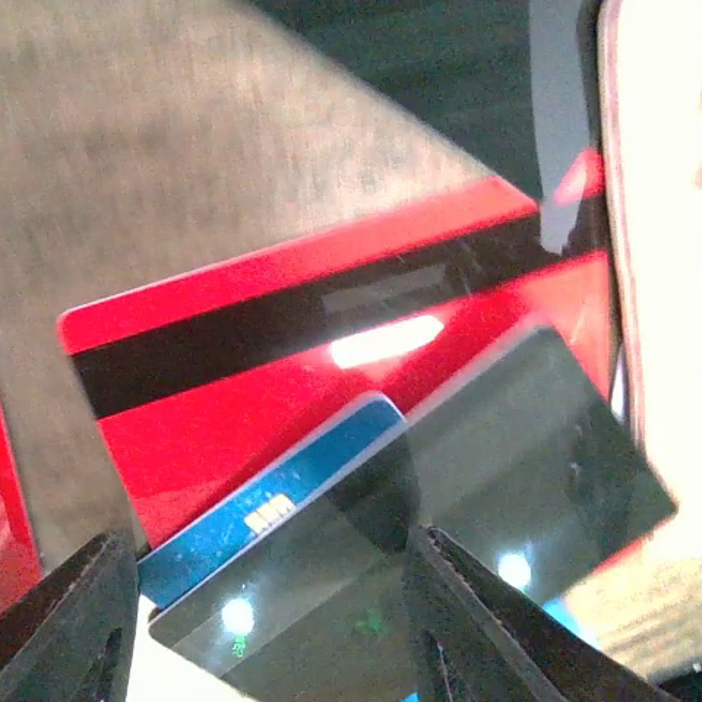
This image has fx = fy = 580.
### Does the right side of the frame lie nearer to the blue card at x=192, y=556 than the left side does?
No

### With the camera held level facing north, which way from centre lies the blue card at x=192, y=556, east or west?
West

